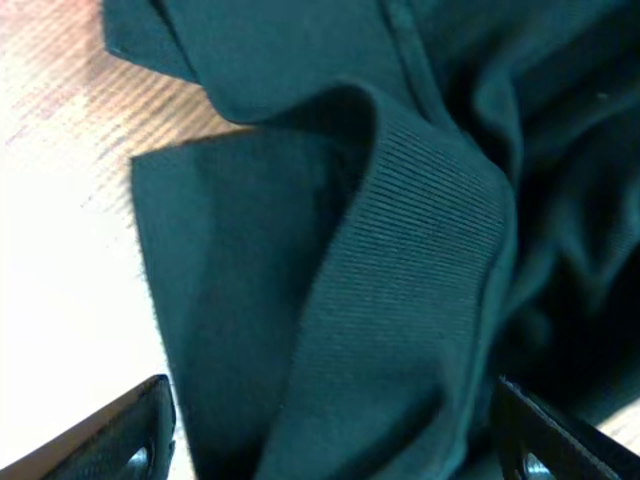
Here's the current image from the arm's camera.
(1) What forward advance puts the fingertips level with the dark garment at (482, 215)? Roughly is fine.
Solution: 3cm ahead.
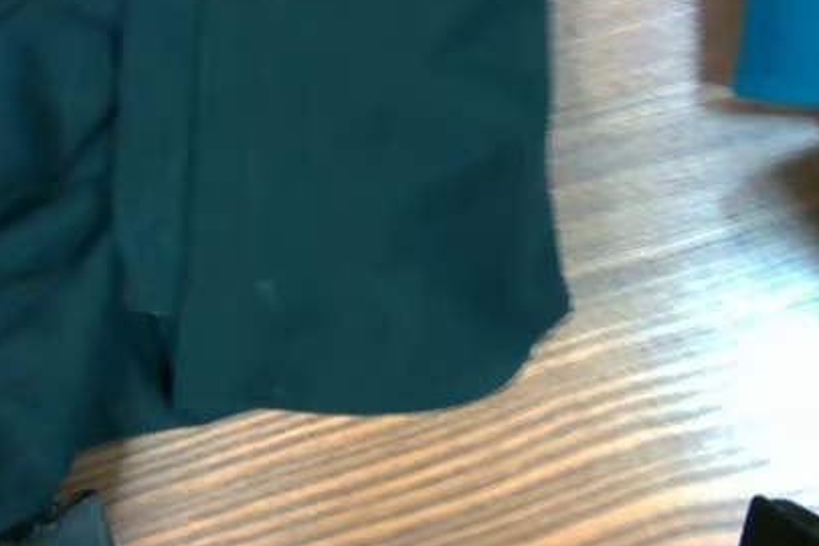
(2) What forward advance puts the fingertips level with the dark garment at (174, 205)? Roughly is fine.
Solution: 12cm ahead.
